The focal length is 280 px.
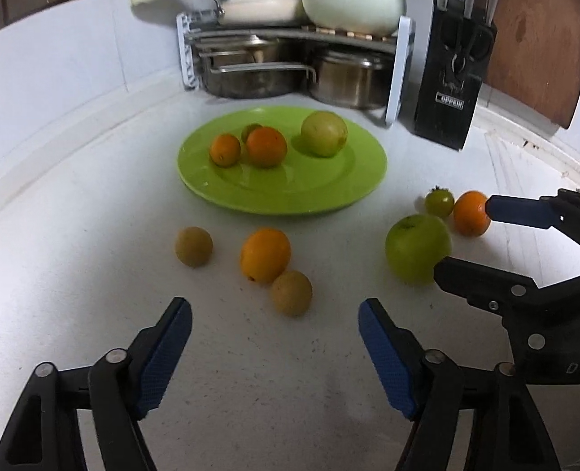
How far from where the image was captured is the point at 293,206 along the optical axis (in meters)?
0.219

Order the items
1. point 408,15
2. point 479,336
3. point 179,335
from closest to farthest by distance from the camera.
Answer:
point 179,335, point 479,336, point 408,15

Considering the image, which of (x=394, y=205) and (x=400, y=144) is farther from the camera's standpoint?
(x=400, y=144)

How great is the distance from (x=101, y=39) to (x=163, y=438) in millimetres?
516

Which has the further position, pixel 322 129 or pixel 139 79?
pixel 139 79

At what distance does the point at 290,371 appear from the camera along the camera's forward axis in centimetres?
14.6

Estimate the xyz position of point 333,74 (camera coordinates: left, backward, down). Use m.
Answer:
(-0.073, -0.380, -0.255)

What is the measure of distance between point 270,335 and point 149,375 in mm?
101

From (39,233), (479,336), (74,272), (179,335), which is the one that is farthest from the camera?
(39,233)

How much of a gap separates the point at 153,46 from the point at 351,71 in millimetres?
360

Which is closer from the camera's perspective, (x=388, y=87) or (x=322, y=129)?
(x=322, y=129)

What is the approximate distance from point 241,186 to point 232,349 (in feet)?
0.493

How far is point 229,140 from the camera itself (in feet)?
0.862

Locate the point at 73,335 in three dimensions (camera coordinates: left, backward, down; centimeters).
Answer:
(15.4, -14.3, 7.4)

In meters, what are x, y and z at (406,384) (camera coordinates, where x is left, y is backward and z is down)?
(-0.034, -0.067, 0.043)

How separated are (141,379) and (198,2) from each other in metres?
0.629

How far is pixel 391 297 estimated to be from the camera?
0.181 meters

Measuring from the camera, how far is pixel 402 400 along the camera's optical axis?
0.219ft

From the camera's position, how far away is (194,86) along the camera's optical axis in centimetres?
48.3

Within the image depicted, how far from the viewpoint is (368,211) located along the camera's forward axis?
0.796ft

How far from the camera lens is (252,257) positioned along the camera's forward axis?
17.1 centimetres

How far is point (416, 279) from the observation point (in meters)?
0.169

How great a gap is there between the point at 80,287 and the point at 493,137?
0.666 meters
